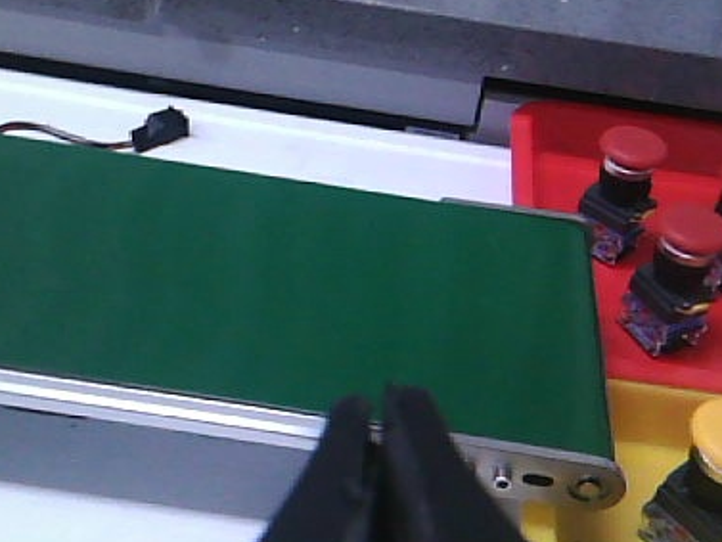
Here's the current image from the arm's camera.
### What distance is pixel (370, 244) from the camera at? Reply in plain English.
In camera coordinates, pixel (370, 244) has a depth of 45.0 centimetres.

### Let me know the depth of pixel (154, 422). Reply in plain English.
From the viewpoint of this photo, pixel (154, 422) is 38.0 centimetres away.

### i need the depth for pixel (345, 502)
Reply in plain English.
Pixel (345, 502) lies at roughly 8.8 centimetres from the camera.

